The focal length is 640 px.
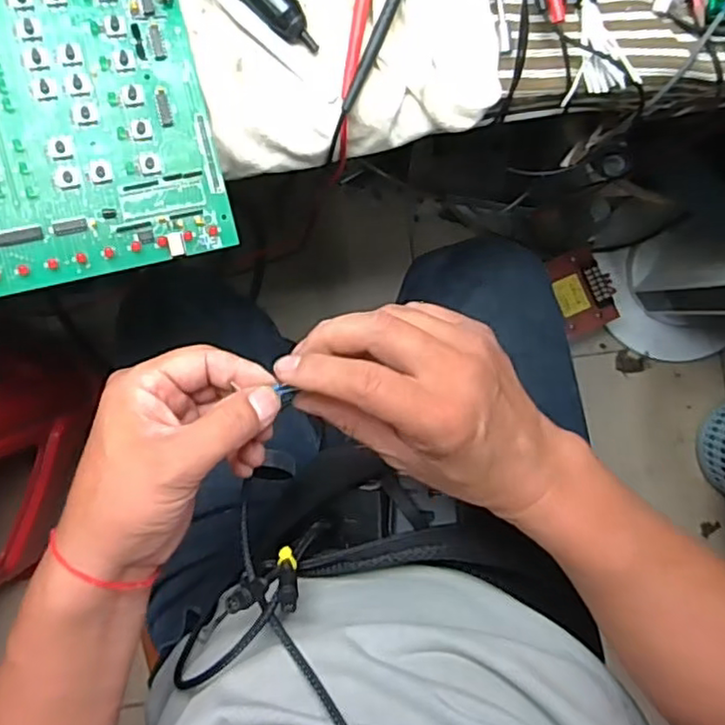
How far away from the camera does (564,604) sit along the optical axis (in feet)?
1.391

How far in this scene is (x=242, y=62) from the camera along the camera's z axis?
1.296ft

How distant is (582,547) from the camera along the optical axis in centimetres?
35.1

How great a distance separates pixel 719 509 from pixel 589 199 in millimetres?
576

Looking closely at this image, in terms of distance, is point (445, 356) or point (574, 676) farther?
point (574, 676)

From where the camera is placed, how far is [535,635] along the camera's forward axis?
1.333ft

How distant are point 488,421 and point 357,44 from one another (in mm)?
249

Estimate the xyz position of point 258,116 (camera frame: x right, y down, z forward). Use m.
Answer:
(-0.069, -0.163, 0.404)

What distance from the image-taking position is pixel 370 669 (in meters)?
0.341

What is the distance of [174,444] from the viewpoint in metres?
0.294

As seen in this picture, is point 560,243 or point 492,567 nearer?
point 492,567

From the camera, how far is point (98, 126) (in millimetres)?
366

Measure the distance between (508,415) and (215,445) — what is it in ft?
0.475

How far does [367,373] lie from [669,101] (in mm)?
348

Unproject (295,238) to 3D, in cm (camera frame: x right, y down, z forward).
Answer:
(-11.5, -21.2, 105.1)

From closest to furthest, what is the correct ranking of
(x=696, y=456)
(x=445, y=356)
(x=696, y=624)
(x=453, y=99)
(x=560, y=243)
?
(x=445, y=356) → (x=696, y=624) → (x=453, y=99) → (x=560, y=243) → (x=696, y=456)

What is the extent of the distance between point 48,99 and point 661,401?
1.050 m

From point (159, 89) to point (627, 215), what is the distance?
857 millimetres

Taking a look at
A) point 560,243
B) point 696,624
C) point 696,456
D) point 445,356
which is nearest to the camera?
point 445,356

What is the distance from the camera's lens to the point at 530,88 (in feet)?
1.395

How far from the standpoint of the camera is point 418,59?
0.389 metres

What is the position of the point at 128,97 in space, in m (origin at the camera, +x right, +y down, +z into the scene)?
(-0.145, -0.164, 0.370)
